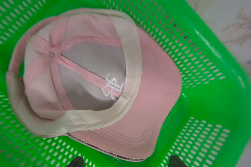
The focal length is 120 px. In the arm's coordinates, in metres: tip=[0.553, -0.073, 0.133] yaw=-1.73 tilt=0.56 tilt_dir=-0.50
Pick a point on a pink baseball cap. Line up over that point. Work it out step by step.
Pink baseball cap: at (151, 94)
Spot straight below the gripper: (116, 136)
Offset right in the image ≈ 0.066 m
Offset up in the image ≈ 0.060 m
Image right, in the arm's axes = (cos(yaw), sin(yaw)) = (cos(-1.73), sin(-1.73)) = (-0.159, -0.987)
Image up, in the arm's axes = (-sin(yaw), cos(yaw)) = (0.987, -0.159)
Move = offset right · image right + offset up · image up = 0.066 · (-0.159, -0.987) + 0.060 · (0.987, -0.159) = (0.049, -0.075) m
New position = tip + move = (0.553, -0.073) + (0.049, -0.075) = (0.602, -0.148) m
Distance to move = √(0.049² + (-0.075)²) = 0.090 m
Already lined up (within 0.02 m)? 0.090 ≥ 0.02, so no
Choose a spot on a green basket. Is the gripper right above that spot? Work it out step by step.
Green basket: at (213, 65)
Spot straight below the gripper: (116, 136)
Offset right in the image ≈ 0.139 m
Offset up in the image ≈ 0.096 m
Image right, in the arm's axes = (cos(yaw), sin(yaw)) = (cos(-1.73), sin(-1.73)) = (-0.159, -0.987)
Image up, in the arm's axes = (-sin(yaw), cos(yaw)) = (0.987, -0.159)
Move = offset right · image right + offset up · image up = 0.139 · (-0.159, -0.987) + 0.096 · (0.987, -0.159) = (0.073, -0.152) m
New position = tip + move = (0.553, -0.073) + (0.073, -0.152) = (0.626, -0.225) m
Distance to move = √(0.073² + (-0.152)²) = 0.169 m
Lined up (within 0.02 m)? 0.169 ≥ 0.02, so no
